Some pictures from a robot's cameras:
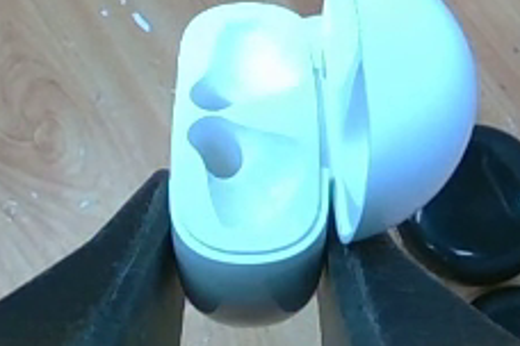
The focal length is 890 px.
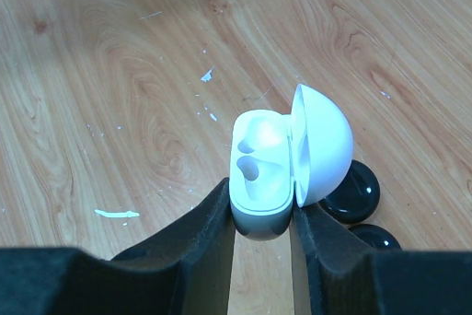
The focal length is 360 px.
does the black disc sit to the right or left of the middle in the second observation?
Right
